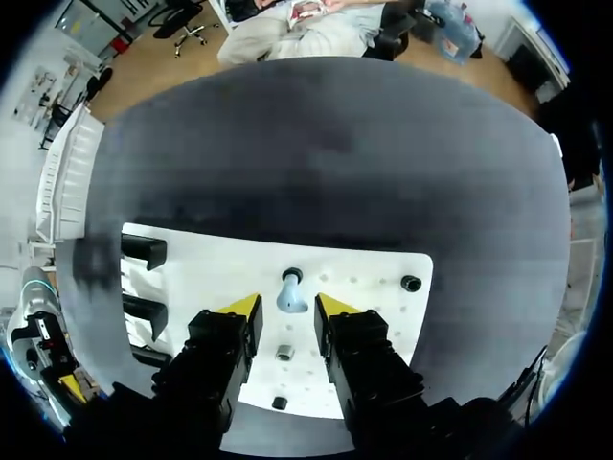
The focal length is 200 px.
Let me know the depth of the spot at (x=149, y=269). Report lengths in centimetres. 12.3
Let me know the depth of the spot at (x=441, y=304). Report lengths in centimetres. 12.0
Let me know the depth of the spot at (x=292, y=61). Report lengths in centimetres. 16.1
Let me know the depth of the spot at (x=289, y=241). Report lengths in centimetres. 14.5
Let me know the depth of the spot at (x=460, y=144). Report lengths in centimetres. 12.6
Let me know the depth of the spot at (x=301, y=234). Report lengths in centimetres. 14.4
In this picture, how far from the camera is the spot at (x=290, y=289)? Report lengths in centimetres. 10.5
